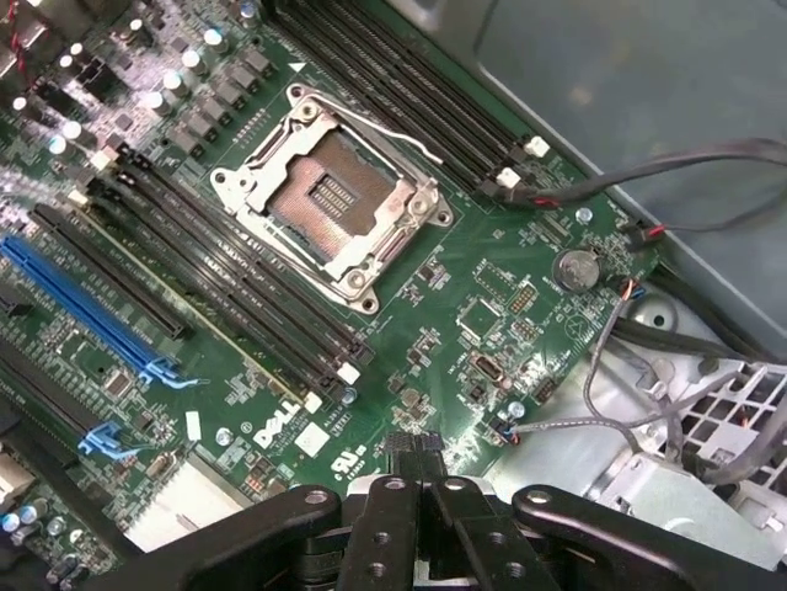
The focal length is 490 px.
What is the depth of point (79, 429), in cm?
22.0
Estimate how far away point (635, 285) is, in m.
0.225
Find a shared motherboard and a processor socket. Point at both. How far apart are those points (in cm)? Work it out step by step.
Shared motherboard: pixel (266, 270), depth ≈ 22.9 cm
Processor socket: pixel (326, 191), depth ≈ 23.5 cm
Offset across the image ≈ 4.7 cm
Depth offset = 23.5 - 22.9 = 0.6 cm
Distance = √(offset across the image² + depth offset²) = √(4.7² + 0.6²) = 4.7 cm
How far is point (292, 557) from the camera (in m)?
0.095
